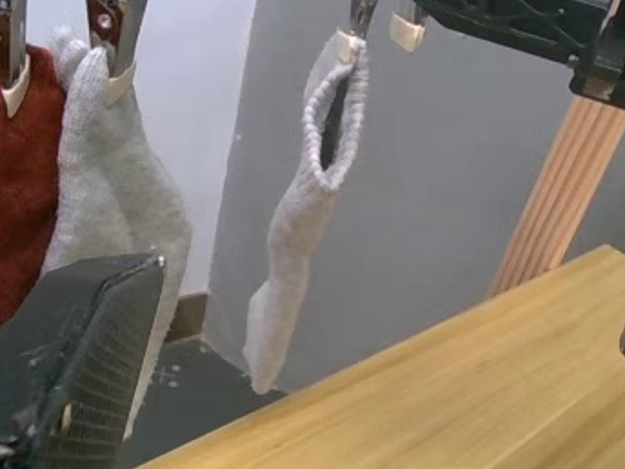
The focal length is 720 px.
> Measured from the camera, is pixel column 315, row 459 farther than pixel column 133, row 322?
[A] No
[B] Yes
B
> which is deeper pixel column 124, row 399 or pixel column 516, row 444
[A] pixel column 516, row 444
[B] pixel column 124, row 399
A
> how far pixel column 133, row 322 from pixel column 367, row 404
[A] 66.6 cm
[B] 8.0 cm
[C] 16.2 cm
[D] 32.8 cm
D
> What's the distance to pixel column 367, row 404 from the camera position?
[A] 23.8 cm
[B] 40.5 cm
B
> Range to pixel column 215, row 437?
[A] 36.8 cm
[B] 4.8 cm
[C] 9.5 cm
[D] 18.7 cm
A
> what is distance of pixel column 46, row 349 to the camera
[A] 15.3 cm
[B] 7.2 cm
B
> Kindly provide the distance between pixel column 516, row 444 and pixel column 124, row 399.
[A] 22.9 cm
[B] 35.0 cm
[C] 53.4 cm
B
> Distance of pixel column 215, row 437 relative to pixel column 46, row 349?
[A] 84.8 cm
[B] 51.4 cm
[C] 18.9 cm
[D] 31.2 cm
D
